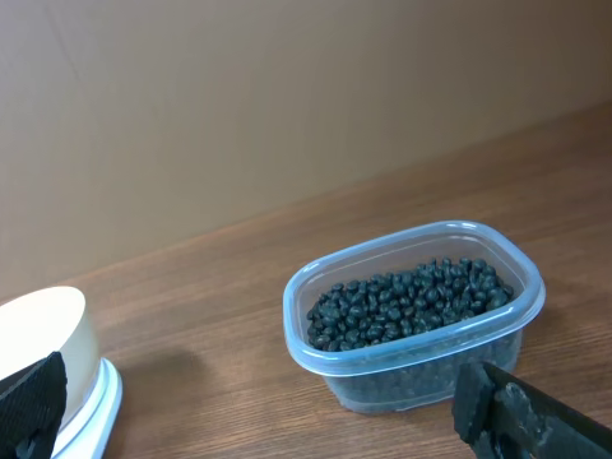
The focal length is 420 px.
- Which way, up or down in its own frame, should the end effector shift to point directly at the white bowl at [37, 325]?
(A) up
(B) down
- (B) down
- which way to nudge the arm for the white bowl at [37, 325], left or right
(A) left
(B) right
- (A) left
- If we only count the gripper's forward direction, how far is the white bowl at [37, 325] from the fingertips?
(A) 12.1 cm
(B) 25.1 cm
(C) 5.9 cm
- (B) 25.1 cm
